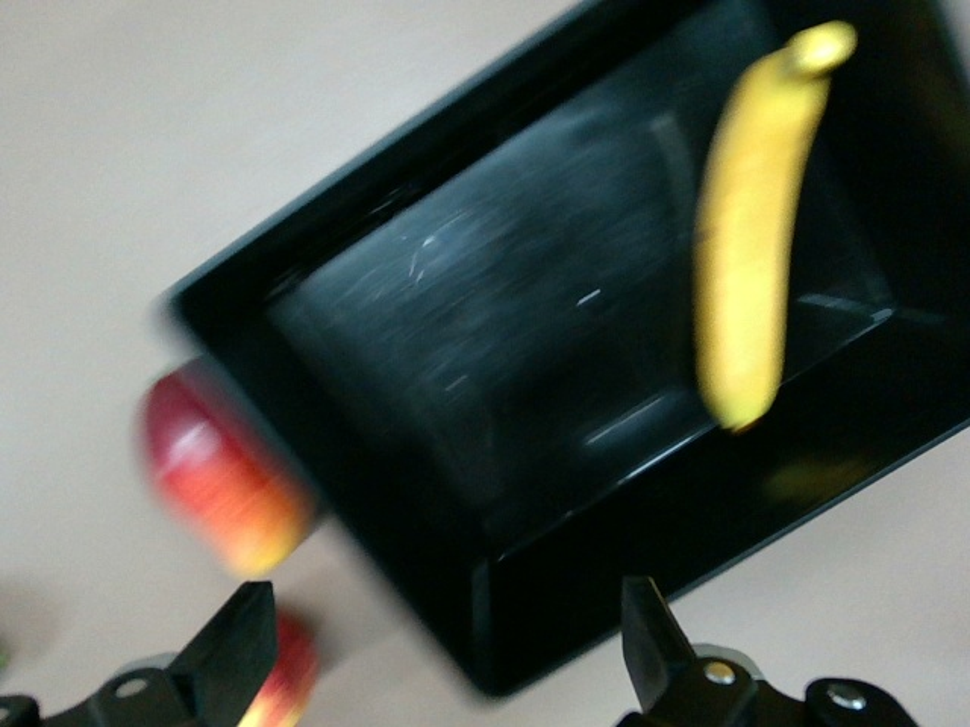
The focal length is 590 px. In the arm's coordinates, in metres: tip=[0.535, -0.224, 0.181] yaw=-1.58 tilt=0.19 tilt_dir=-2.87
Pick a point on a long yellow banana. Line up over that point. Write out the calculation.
Long yellow banana: pixel (776, 105)
Where the gripper would land: (454, 392)
Error right in the picture: about 0.153 m
Error up in the picture: about 0.146 m
Picture right, in the arm's axes = (cos(yaw), sin(yaw)) = (cos(-1.58), sin(-1.58)) = (-0.009, -1.000)
Picture up, in the arm's axes = (-sin(yaw), cos(yaw)) = (1.000, -0.009)
Move = error right * picture right + error up * picture up = 0.153 * (-0.009, -1.000) + 0.146 * (1.000, -0.009) = (0.145, -0.154) m
Target = tip + move = (0.535, -0.224) + (0.145, -0.154) = (0.680, -0.378) m
Distance to move = sqrt(0.145^2 + (-0.154)^2) = 0.212 m
Lined up before the move (within 0.02 m)? 0.212 >= 0.02, so no
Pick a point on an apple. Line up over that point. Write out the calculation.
Apple: pixel (214, 473)
Where the gripper would land: (454, 392)
Error right in the picture: about -0.121 m
Error up in the picture: about -0.020 m
Picture right, in the arm's axes = (cos(yaw), sin(yaw)) = (cos(-1.58), sin(-1.58)) = (-0.009, -1.000)
Picture up, in the arm's axes = (-sin(yaw), cos(yaw)) = (1.000, -0.009)
Move = error right * picture right + error up * picture up = -0.121 * (-0.009, -1.000) + (-0.020) * (1.000, -0.009) = (-0.019, 0.121) m
Target = tip + move = (0.535, -0.224) + (-0.019, 0.121) = (0.516, -0.103) m
Distance to move = sqrt((-0.019)^2 + 0.121^2) = 0.122 m
Lined up before the move (within 0.02 m)? 0.122 >= 0.02, so no
